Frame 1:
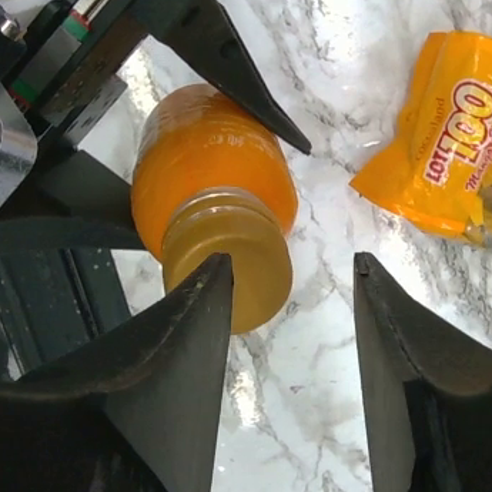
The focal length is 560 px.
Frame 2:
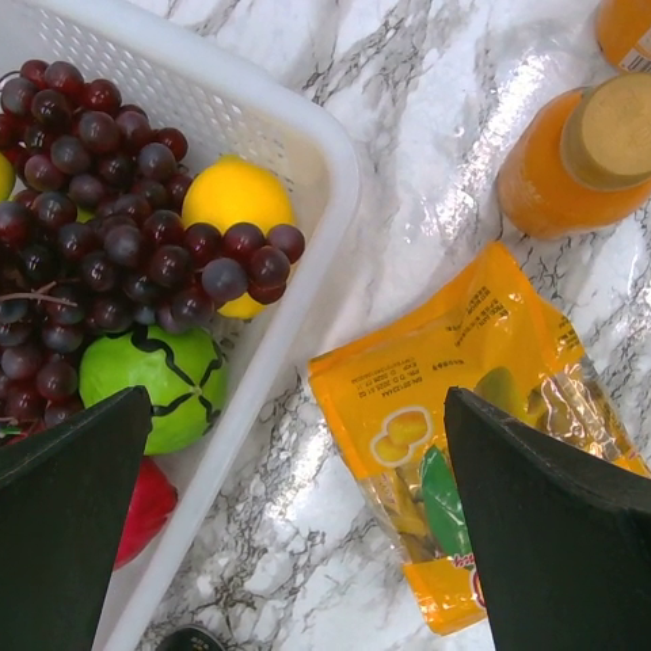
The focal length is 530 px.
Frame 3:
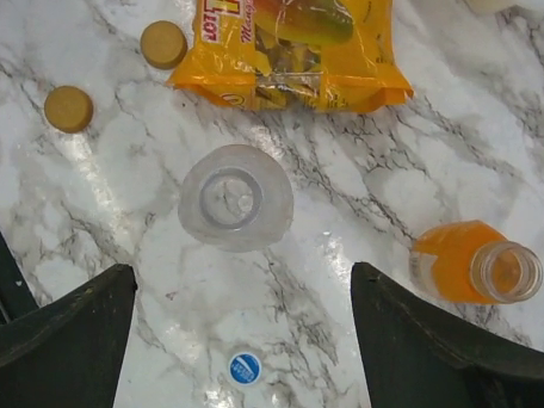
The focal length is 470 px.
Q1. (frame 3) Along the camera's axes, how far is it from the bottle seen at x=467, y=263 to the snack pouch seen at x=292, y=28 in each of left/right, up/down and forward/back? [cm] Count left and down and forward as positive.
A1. (+11.4, -17.1, +3.5)

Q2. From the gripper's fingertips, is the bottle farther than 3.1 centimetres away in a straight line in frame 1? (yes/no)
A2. Yes

